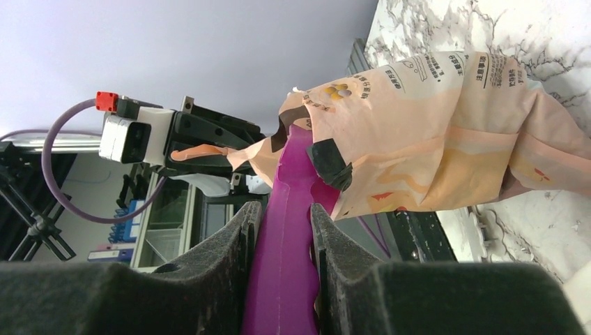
Euclidean distance point [371, 118] to point [120, 171] (centimeters): 307.9
farther one between point [419, 91] and point [120, 171]: point [120, 171]
camera range gap point [102, 24] over point [449, 137] (centimeters): 37.0
Euclidean point [217, 294]–point [226, 172] (centimeters): 30.9
point [217, 294] distance to camera (centimeters): 6.5
farther target (point [226, 172], point [371, 118]): point [226, 172]
point [419, 91] distance from point [449, 137] (centimeters): 4.7
